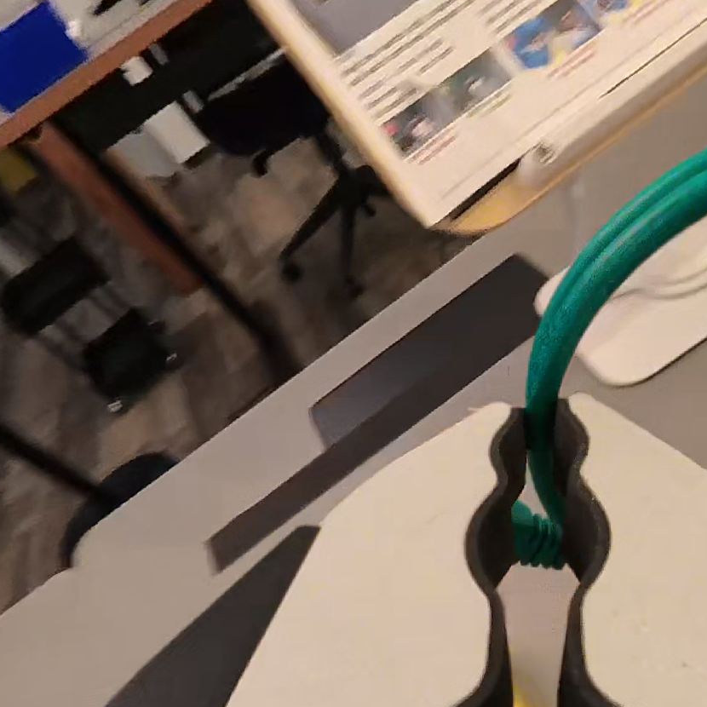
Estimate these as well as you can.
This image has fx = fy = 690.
The range from the camera to the point at (535, 640) is 37.9 cm.
The z-distance from the camera to the point at (313, 169) is 324.4 cm.
The estimated distance from the point at (252, 290) to the point at (39, 209) is 293.9 cm.
